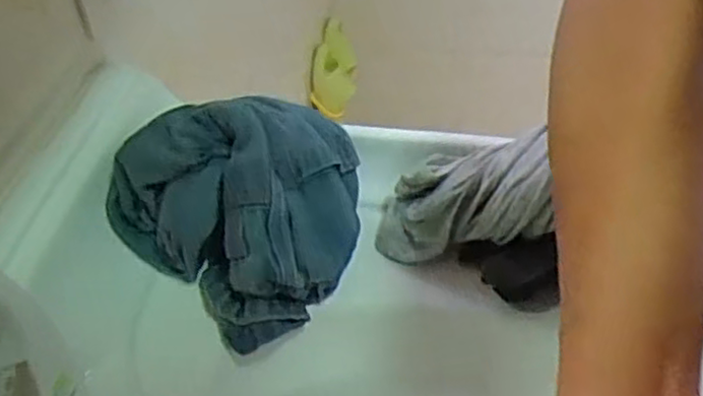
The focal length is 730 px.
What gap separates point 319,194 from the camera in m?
0.49

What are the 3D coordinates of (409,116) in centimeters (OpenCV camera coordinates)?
(13.1, -18.3, 162.3)

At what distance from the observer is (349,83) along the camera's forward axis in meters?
1.52

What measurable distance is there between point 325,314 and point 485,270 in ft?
0.38

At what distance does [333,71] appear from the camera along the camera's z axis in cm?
149.9

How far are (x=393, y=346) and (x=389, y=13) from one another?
1.17m

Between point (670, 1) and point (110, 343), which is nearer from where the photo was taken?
point (670, 1)

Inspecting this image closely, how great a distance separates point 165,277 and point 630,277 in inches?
13.52

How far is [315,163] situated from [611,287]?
254mm

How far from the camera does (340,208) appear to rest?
49.3 cm

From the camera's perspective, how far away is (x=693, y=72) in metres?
0.28

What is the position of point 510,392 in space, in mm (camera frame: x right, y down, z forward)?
(105, 128, 479)

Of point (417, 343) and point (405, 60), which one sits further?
point (405, 60)

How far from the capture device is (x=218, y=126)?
474mm

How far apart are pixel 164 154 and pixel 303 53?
3.463ft

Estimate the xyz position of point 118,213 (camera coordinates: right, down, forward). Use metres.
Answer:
(-0.163, 0.011, 0.507)

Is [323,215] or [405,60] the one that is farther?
[405,60]

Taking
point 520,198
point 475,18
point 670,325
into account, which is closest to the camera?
point 670,325

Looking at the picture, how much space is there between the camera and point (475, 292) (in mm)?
511

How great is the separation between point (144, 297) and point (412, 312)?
0.19 m

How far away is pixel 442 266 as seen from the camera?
1.732ft

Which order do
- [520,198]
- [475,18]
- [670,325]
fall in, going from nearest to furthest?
[670,325], [520,198], [475,18]

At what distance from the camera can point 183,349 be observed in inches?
19.45
